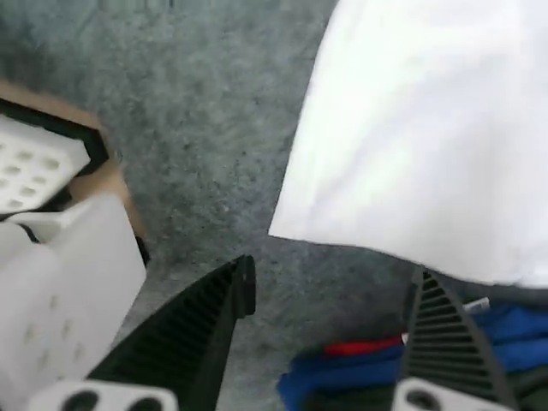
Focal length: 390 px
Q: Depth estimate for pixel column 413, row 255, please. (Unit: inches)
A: Its depth is about 7.5 inches.
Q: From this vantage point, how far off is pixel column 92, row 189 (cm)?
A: About 17.6 centimeters from the camera.
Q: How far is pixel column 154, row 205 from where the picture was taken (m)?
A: That's 0.178 meters.
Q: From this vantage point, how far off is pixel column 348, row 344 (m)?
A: 0.213 meters or so.
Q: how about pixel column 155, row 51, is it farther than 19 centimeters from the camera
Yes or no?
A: no
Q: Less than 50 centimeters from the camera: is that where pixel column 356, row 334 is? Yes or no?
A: yes
